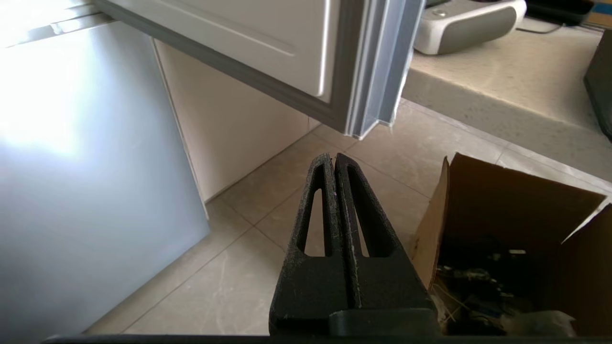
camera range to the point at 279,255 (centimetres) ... 112
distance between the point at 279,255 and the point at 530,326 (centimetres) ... 75
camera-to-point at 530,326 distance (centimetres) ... 70
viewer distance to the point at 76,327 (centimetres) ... 87
